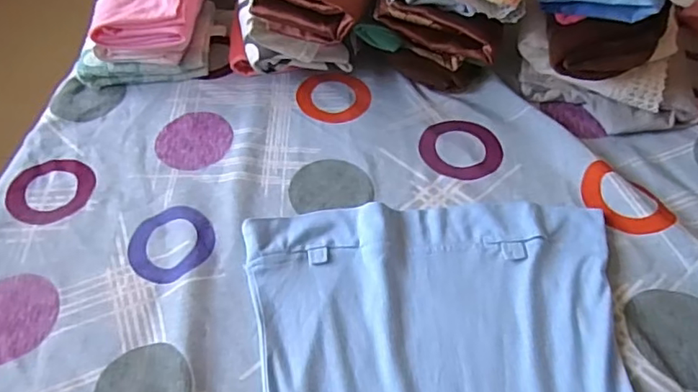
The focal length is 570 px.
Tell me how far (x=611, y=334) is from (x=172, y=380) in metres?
0.400

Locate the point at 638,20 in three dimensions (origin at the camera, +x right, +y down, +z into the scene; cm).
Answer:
(29.6, -18.0, 57.2)

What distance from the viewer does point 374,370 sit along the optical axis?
0.535 metres

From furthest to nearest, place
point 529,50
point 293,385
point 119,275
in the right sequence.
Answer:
point 529,50, point 119,275, point 293,385

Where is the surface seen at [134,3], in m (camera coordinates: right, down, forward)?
(-0.267, -0.240, 0.694)

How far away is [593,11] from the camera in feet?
1.919

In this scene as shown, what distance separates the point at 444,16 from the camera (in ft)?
2.053

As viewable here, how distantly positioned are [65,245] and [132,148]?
139 millimetres

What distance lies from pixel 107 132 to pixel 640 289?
62.6cm

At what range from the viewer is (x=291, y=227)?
61.1 cm

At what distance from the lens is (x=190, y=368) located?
53.3cm

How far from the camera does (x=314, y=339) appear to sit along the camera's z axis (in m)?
0.548

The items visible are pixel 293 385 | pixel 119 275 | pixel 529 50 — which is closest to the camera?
pixel 293 385

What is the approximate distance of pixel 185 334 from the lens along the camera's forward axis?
0.553m

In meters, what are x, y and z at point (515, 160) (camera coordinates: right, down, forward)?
(0.191, -0.042, 0.659)

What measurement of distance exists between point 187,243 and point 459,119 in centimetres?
35.0

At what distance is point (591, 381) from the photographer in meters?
0.516

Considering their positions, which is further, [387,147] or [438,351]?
[387,147]

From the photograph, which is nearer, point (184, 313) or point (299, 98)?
point (184, 313)

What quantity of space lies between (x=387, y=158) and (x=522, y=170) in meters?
0.154

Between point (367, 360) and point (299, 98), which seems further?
point (299, 98)

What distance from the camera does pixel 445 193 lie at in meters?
0.642

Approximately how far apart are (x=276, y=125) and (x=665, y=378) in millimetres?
478
